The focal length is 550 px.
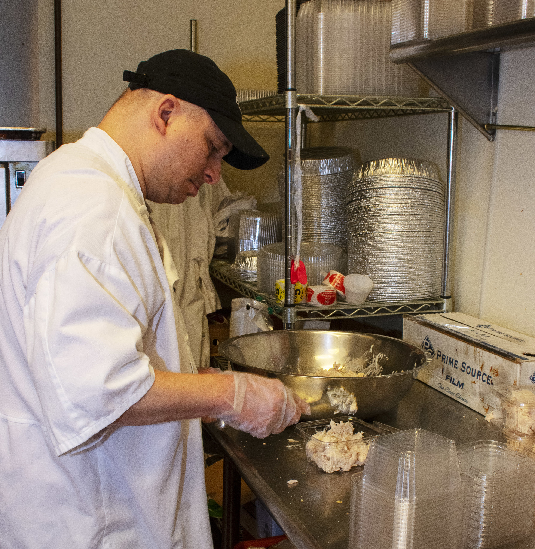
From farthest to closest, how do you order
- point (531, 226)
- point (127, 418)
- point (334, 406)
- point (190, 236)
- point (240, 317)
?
point (190, 236)
point (240, 317)
point (531, 226)
point (334, 406)
point (127, 418)

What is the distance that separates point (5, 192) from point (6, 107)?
380 mm

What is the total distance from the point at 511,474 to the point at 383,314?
32.5 inches

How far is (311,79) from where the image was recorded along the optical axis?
5.57 ft

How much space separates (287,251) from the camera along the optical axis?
1593mm

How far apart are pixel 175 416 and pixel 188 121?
52 cm

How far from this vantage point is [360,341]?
151 centimetres

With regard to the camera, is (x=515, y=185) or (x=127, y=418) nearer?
(x=127, y=418)

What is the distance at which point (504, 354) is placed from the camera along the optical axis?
1.30 meters

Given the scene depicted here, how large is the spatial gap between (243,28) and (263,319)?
1754mm

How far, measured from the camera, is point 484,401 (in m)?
1.38

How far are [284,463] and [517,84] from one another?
45.9 inches

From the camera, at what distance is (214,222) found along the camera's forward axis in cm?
253

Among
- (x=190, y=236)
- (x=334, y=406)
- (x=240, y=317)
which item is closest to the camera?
(x=334, y=406)

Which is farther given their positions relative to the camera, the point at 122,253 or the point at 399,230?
the point at 399,230

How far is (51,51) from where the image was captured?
8.74ft

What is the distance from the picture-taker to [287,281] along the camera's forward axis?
5.21 feet

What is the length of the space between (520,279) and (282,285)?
0.67 meters

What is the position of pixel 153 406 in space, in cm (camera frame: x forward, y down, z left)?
(85, 20, 17)

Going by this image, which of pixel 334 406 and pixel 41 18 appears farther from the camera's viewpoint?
pixel 41 18

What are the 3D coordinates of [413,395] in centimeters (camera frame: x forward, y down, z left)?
(154, 34, -40)

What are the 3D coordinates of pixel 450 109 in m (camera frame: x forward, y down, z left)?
(1.68, -0.50, -0.56)

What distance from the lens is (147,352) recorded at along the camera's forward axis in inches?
39.4
